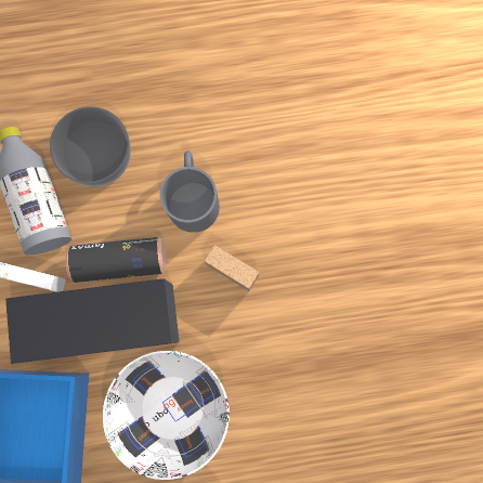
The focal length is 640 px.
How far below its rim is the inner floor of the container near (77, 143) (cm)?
approximately 4.3 centimetres
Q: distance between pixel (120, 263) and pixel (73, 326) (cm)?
approximately 11.1 centimetres
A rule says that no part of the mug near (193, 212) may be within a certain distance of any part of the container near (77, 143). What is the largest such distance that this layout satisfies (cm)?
approximately 7.1 centimetres
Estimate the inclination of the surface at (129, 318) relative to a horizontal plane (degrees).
approximately 0°
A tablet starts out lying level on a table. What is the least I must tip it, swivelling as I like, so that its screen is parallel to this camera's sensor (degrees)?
approximately 8°
